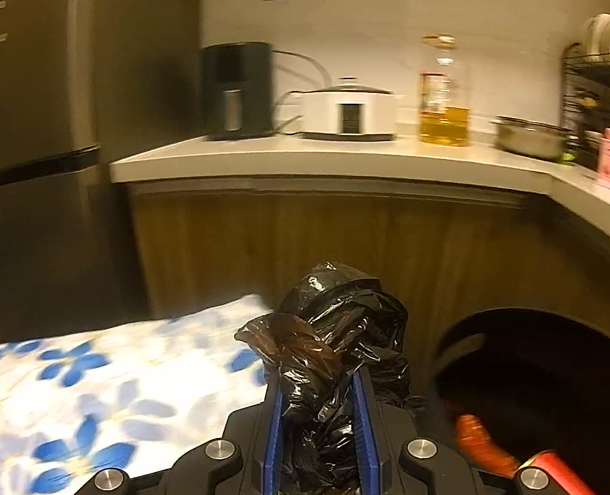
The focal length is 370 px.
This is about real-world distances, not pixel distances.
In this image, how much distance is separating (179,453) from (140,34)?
0.984 m

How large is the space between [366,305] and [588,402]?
1.076 feet

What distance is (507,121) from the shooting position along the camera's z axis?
0.970 meters

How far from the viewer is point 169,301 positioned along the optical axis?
92.8 cm

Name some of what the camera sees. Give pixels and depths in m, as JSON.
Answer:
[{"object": "pale worktop", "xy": [382, 159], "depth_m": 0.712}, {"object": "black appliance", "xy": [236, 90], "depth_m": 0.974}, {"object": "round black trash bin", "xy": [556, 372], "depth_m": 0.305}, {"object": "crumpled black plastic bag", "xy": [340, 342], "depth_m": 0.118}, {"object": "white cooker", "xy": [349, 108], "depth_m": 0.907}]

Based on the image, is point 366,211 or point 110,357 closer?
point 110,357

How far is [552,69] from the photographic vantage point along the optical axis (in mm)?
1019

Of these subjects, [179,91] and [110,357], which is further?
[179,91]

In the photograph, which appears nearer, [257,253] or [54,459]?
[54,459]

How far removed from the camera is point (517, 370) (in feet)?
1.080

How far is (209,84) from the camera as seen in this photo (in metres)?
0.994

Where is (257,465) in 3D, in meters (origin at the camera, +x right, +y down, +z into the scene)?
(-0.011, 0.047, 0.069)

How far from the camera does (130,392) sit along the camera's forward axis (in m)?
0.322

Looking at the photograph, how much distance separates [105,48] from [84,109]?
0.545 ft

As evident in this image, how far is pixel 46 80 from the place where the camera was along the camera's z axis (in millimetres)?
602

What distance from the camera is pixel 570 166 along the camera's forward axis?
0.950 metres

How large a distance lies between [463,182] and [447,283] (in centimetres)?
23.9

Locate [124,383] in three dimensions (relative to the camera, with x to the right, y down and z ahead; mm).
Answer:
(-189, 135, 333)
